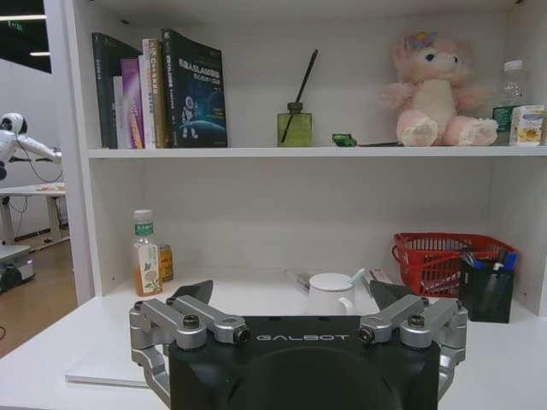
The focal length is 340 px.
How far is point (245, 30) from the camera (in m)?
0.87
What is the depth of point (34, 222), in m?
4.51
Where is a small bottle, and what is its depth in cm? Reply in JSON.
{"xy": [145, 248], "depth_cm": 77.4}
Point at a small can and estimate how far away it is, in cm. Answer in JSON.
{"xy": [166, 254], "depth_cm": 86.4}
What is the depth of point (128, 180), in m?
0.90
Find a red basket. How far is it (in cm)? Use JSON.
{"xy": [428, 258], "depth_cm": 75.1}
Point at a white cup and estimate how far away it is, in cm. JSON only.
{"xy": [331, 289], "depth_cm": 59.9}
